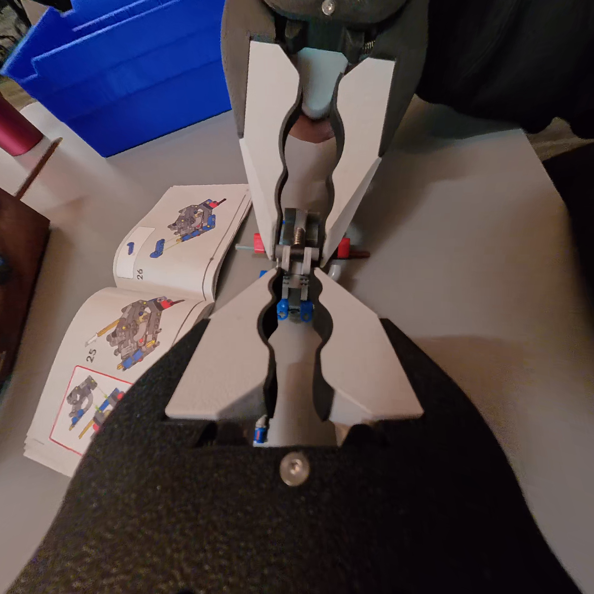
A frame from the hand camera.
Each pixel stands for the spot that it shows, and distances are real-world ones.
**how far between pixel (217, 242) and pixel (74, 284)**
They're about 6.1 in apart.

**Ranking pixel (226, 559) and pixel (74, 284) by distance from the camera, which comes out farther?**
I'd go with pixel (74, 284).

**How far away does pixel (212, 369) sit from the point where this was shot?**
About 3.0 in from the camera.

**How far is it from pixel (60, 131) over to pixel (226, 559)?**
Around 24.1 in.

